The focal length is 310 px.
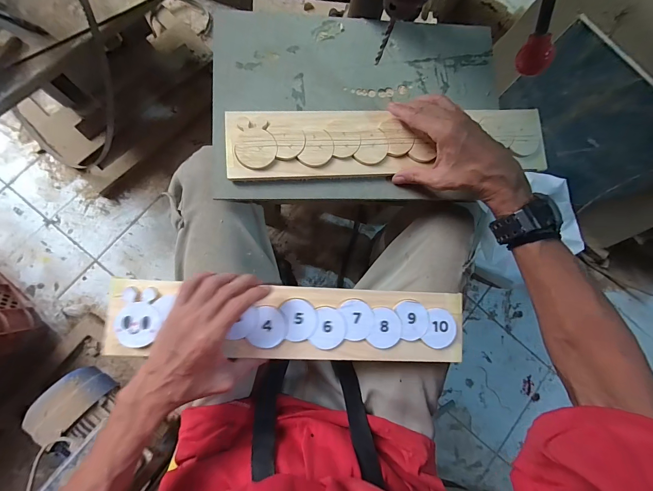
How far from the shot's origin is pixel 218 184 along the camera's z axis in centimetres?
36.6

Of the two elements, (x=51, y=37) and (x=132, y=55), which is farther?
(x=132, y=55)

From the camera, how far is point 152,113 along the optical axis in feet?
2.836

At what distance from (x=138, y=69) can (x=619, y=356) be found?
3.548 feet

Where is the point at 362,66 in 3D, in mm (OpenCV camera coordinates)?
(47, -230, 406)

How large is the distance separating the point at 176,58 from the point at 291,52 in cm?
62.7

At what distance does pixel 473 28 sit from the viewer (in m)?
0.430

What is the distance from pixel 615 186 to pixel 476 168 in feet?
2.375

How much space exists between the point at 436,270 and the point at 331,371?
19.5 cm

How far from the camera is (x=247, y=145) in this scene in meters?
0.357

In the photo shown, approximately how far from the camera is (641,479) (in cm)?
21.1

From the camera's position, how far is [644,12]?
0.591 meters

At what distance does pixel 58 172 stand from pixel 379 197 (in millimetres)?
906

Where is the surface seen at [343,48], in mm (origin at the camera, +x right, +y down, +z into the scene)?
(22, -254, 406)

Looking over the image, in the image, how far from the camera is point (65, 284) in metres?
0.811

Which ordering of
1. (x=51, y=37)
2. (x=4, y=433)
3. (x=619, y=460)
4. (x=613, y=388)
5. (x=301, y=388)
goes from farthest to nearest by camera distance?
1. (x=4, y=433)
2. (x=51, y=37)
3. (x=301, y=388)
4. (x=613, y=388)
5. (x=619, y=460)

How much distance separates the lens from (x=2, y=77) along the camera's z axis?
0.504 meters

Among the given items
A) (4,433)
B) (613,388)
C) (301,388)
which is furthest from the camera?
(4,433)

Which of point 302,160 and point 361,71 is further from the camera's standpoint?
point 361,71

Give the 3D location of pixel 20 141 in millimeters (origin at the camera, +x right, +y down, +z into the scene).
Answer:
(-804, -274, 827)

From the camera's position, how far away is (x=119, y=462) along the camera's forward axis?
270mm

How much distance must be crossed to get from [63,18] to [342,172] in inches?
22.24

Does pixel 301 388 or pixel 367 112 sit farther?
pixel 301 388
